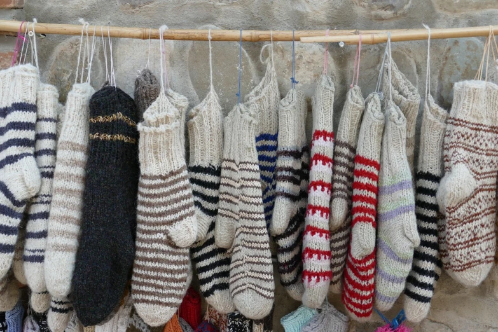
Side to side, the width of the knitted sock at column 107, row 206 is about 8.8 centimeters.
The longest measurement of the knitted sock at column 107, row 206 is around 40.0 centimeters.
